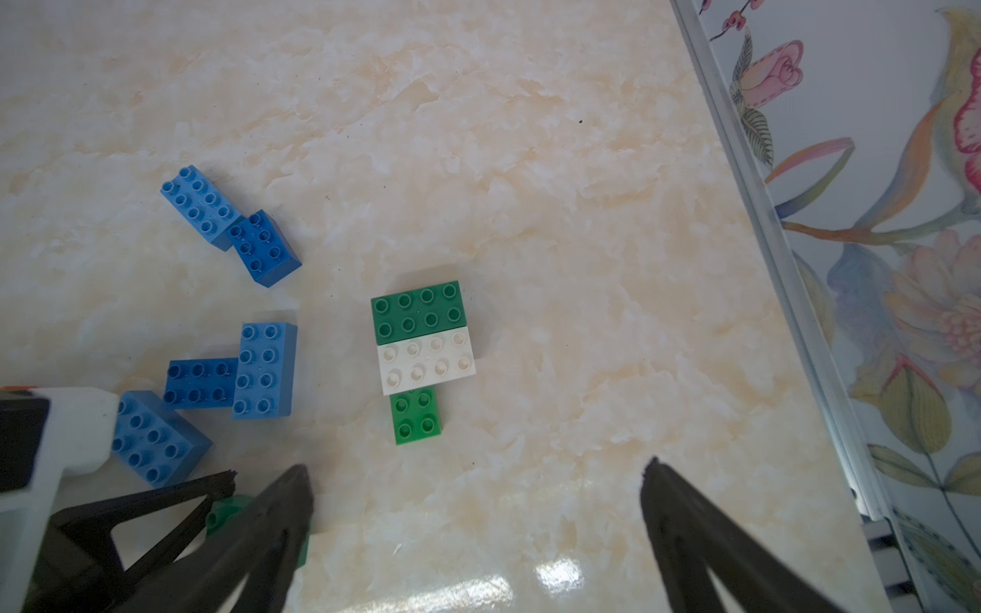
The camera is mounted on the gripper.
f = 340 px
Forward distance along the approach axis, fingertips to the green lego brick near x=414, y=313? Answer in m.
0.153 m
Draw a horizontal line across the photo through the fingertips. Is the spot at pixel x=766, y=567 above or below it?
below
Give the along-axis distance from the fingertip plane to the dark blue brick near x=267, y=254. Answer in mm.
195 mm
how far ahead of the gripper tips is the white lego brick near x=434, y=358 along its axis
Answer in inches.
5.2 in
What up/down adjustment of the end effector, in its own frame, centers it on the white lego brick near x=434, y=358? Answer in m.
0.055 m down
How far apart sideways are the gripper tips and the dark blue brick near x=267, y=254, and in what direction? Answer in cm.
17.2 cm left
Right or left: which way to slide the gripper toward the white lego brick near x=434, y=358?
left
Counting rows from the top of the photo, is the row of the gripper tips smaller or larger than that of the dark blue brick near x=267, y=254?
larger
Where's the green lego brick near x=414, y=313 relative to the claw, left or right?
left
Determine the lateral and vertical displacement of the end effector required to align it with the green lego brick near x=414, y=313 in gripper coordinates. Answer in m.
0.049 m left, then 0.032 m down
